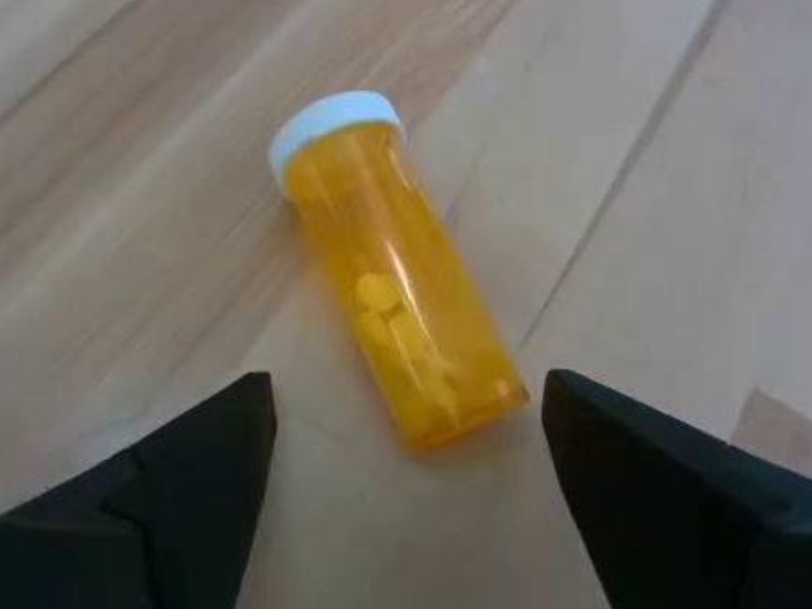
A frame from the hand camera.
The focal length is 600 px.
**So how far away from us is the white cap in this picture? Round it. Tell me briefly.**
It's about 4 in away.

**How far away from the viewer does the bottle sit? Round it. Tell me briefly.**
Roughly 4 in from the viewpoint.

